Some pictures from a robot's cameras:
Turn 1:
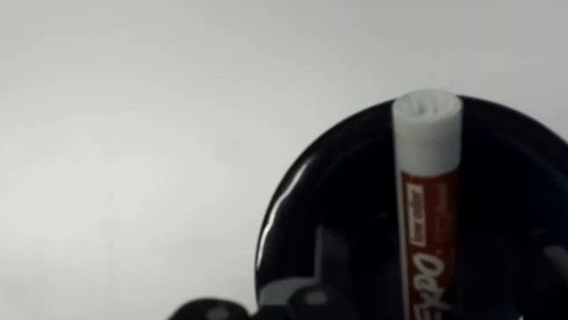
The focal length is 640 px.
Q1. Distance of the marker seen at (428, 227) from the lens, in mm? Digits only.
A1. 178

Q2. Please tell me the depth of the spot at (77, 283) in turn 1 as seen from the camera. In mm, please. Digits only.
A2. 281

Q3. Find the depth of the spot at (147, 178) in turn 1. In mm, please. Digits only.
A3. 288

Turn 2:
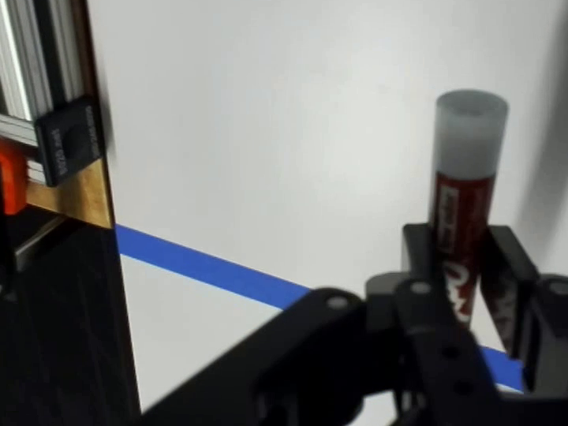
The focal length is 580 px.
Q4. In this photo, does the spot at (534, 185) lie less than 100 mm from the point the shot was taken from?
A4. No.

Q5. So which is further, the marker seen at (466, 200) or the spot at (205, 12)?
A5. spot at (205, 12)

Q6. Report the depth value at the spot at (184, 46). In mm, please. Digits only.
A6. 278

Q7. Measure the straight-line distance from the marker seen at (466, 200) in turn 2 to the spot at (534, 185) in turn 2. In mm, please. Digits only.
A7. 111

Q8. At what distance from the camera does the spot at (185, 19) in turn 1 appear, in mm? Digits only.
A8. 306

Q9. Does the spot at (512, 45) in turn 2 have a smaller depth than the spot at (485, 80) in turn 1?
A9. Yes.

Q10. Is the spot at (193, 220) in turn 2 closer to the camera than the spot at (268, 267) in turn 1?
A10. No.

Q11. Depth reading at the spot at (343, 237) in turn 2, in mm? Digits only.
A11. 300

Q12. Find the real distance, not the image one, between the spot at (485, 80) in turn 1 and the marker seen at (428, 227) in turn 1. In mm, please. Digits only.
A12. 121

